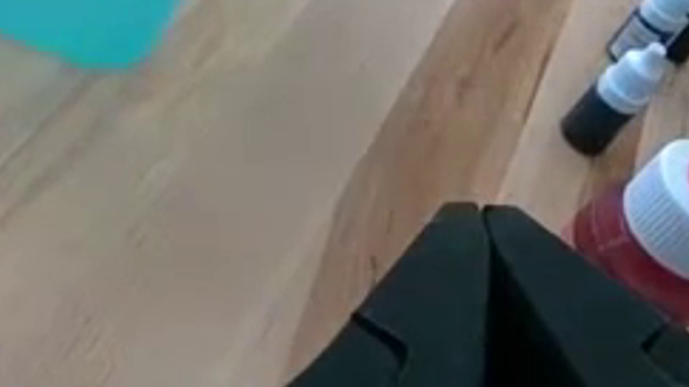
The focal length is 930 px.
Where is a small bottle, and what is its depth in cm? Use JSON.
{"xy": [619, 95], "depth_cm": 31.6}
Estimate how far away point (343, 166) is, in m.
0.278
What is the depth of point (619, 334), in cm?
7.1
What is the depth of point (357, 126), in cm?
29.1
